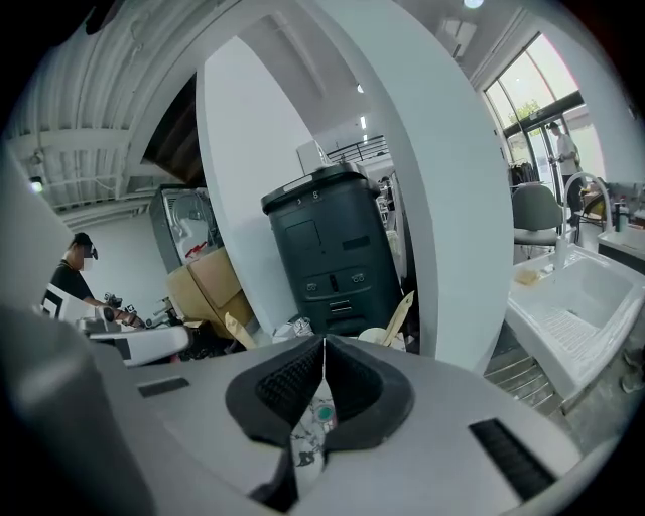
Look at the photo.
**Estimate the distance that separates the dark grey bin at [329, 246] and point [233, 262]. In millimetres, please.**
Roughly 522 mm in a straight line.

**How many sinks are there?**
One sink

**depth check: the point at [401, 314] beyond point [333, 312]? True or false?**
False

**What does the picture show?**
A fisheye view from a gripper in a white-walled workspace, with a large dark bin ahead, a white sink on the right and people in the background on either side.

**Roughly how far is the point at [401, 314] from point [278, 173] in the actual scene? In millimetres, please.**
approx 1393 mm

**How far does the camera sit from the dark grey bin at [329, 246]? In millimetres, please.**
658 mm, roughly.

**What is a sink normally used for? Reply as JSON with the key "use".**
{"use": "washing hands, dishes or other items"}

